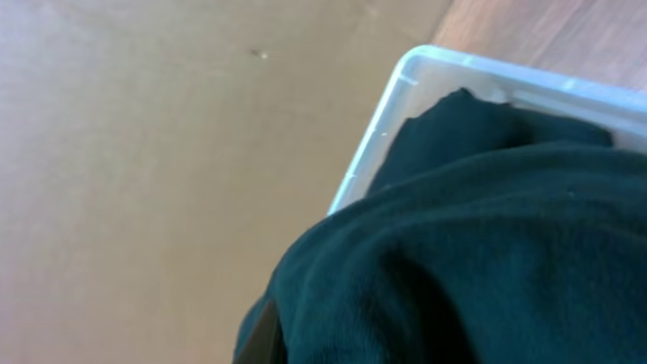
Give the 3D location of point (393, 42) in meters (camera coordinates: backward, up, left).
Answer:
(-0.506, 0.187, -0.093)

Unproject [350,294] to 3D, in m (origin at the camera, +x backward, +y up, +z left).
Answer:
(-0.071, -0.021, -0.005)

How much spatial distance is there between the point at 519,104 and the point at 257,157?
31.6 centimetres

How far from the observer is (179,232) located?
1.630ft

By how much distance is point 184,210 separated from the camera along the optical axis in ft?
1.588

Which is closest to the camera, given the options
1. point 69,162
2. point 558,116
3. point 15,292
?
point 558,116

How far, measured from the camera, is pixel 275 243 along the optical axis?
58.7 centimetres

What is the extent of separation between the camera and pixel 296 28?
439 mm

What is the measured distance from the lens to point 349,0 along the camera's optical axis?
452 millimetres

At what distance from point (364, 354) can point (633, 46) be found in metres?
0.390

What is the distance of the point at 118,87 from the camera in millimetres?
379

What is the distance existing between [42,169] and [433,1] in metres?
0.513

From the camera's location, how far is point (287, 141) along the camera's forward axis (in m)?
0.507

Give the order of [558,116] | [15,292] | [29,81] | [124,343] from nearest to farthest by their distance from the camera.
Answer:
[558,116]
[29,81]
[15,292]
[124,343]

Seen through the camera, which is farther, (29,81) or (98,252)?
(98,252)

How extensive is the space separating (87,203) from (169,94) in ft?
0.529

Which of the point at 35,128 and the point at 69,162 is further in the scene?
the point at 69,162

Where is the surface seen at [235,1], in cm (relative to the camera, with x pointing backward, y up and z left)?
(-39.5, 19.3, 9.5)

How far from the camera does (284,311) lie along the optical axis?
7.6cm

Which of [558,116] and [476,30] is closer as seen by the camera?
[558,116]

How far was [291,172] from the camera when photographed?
535mm

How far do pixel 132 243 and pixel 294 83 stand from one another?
11.48 inches

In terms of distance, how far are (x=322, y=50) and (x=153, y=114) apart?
0.713 ft
